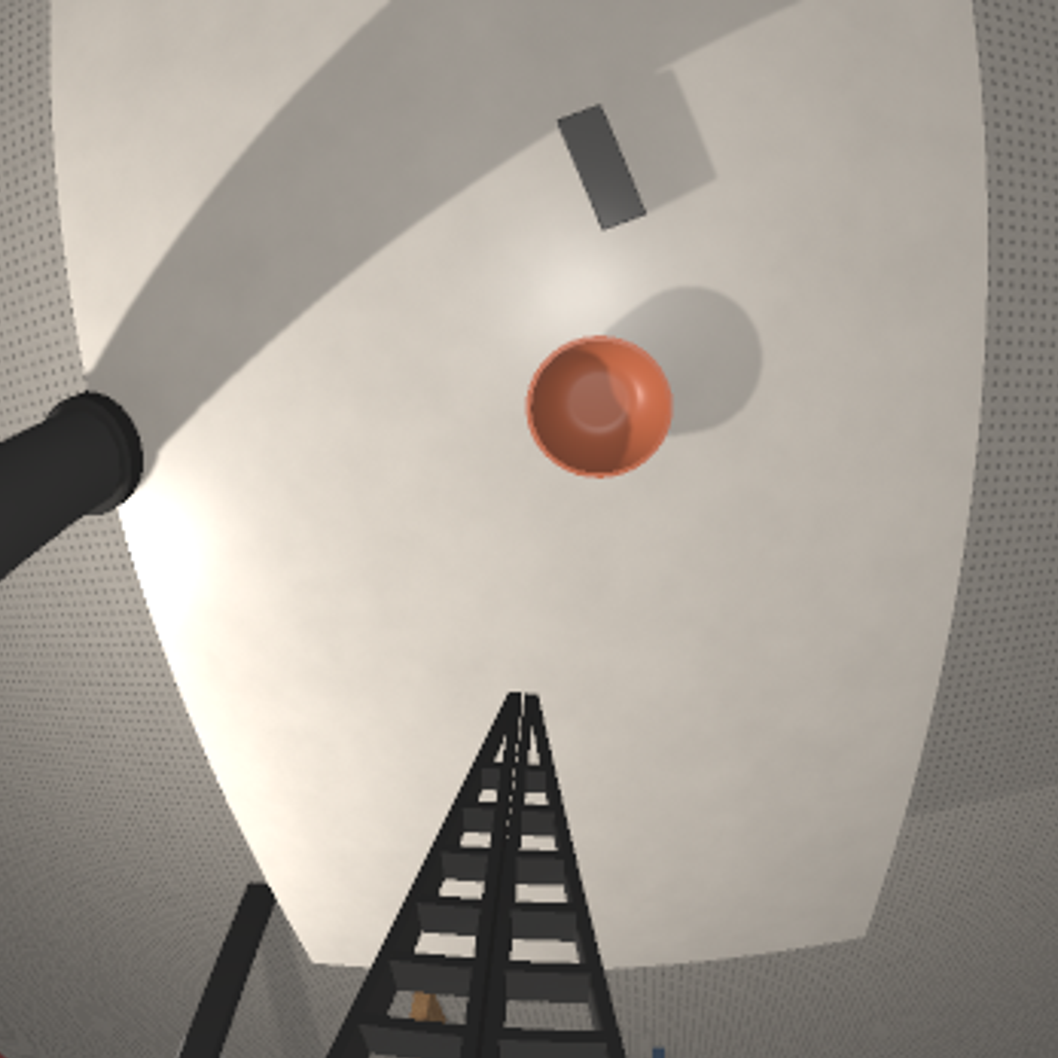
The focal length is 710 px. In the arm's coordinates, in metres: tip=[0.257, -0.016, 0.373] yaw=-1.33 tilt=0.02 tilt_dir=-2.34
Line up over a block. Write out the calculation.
Block: at (602, 166)
Where the gripper would land: (553, 420)
Gap right in the picture ≈ 0.022 m
Gap up in the picture ≈ 0.152 m
Picture right, in the arm's axes = (cos(yaw), sin(yaw)) = (cos(-1.33), sin(-1.33)) = (0.238, -0.971)
Picture up, in the arm's axes = (-sin(yaw), cos(yaw)) = (0.971, 0.238)
Move = gap right × picture right + gap up × picture up = 0.022 × (0.238, -0.971) + 0.152 × (0.971, 0.238) = (0.153, 0.015) m
Target = tip + move = (0.257, -0.016) + (0.153, 0.015) = (0.410, -0.001) m
Distance to move = √(0.153² + 0.015²) = 0.154 m
Lined up already (within 0.02 m)? 0.154 ≥ 0.02, so no
